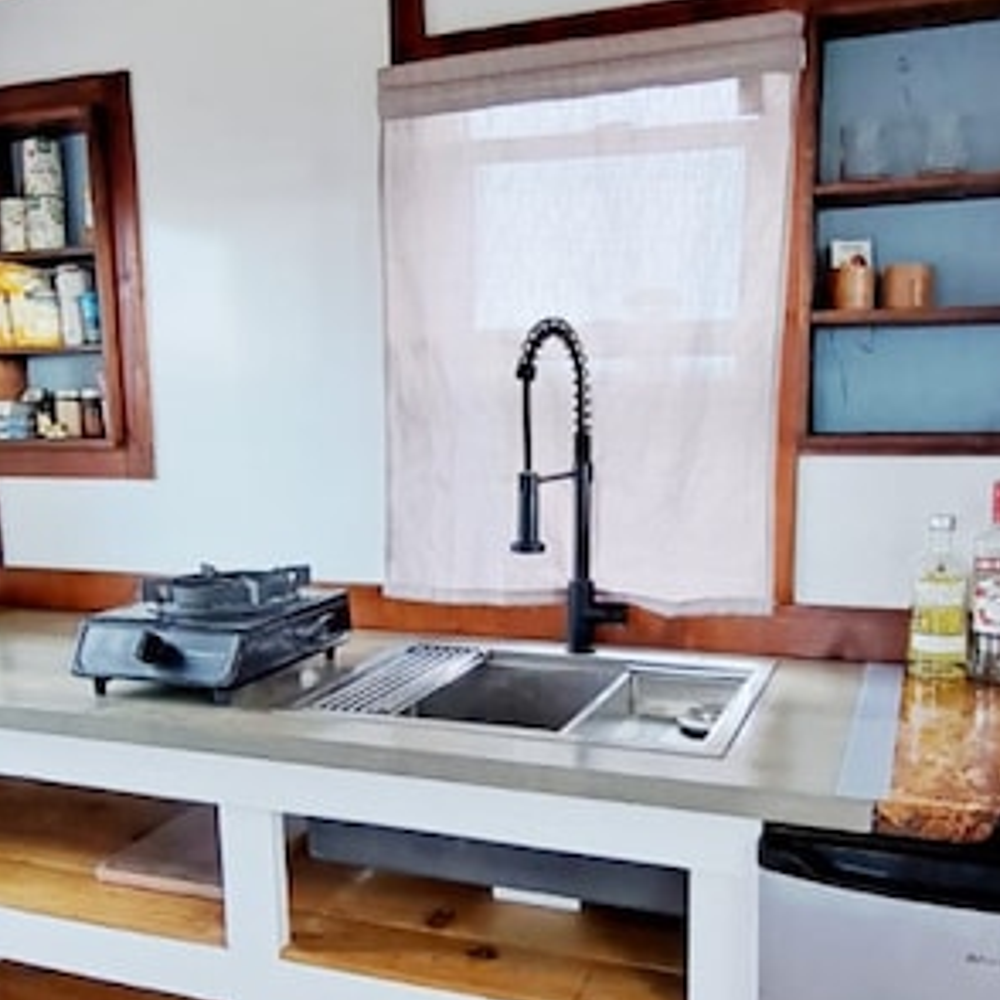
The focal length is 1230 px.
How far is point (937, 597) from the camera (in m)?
1.95
